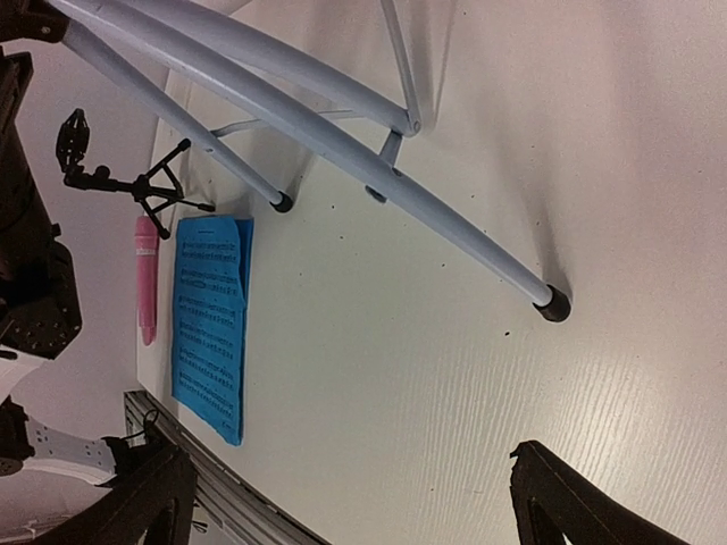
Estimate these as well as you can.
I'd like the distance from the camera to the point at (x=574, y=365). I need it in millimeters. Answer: 226mm
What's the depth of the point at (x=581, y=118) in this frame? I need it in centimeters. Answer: 22.3cm
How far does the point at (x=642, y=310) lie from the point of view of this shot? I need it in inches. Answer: 7.8in
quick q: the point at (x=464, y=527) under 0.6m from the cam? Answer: yes
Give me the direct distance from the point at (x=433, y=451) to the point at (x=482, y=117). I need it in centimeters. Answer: 26.6cm
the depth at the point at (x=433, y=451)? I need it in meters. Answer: 0.290m
